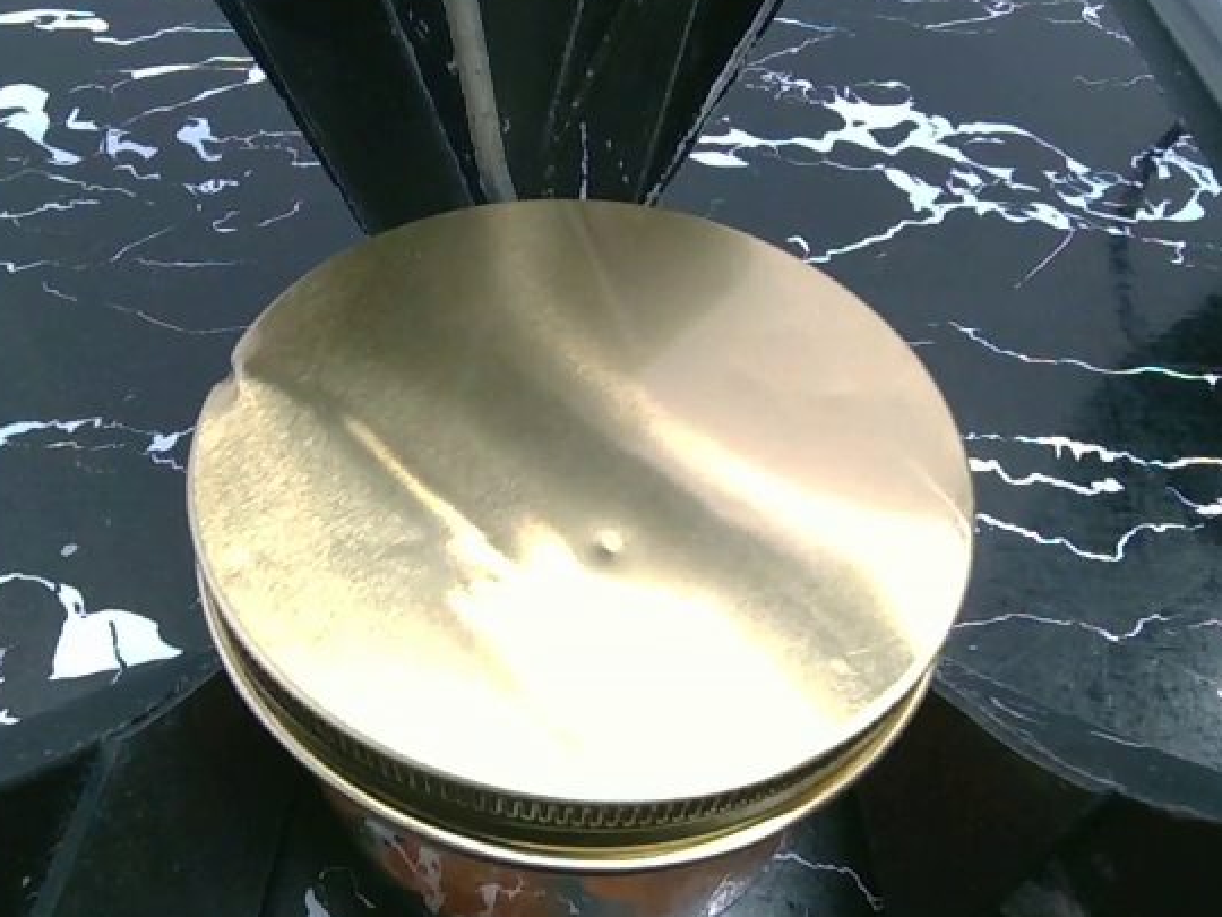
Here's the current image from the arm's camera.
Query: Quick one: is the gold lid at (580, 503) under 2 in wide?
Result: No.
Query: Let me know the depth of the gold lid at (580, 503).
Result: About 3.4 in.
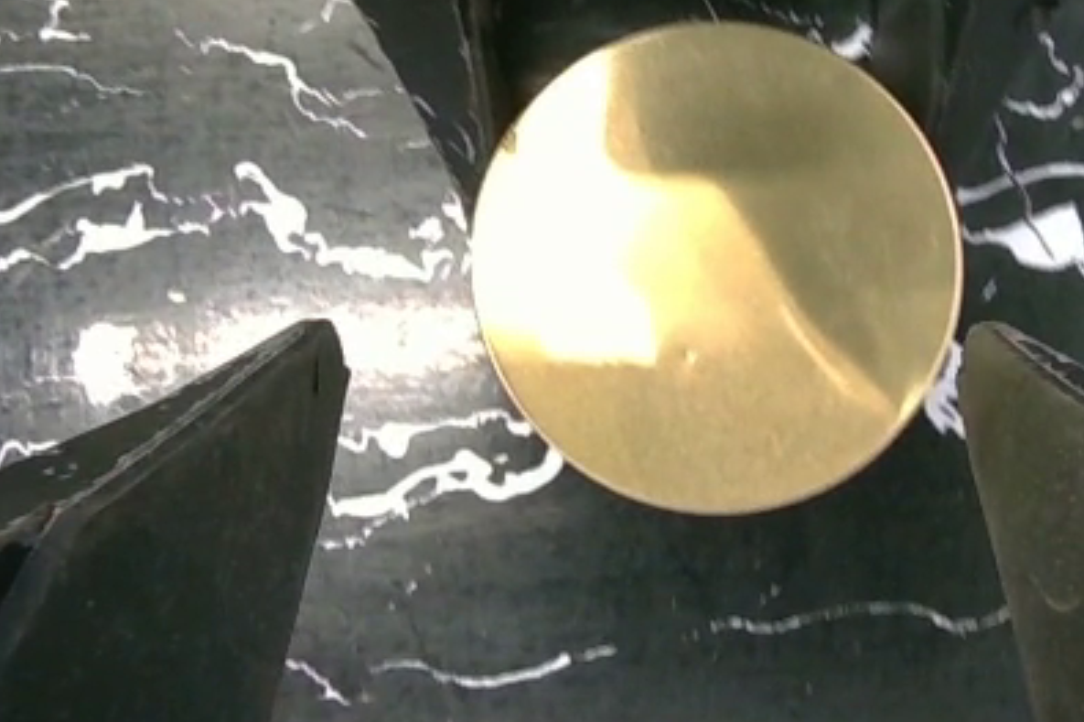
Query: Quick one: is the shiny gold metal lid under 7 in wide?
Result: Yes.
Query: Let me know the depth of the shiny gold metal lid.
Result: About 7.0 in.
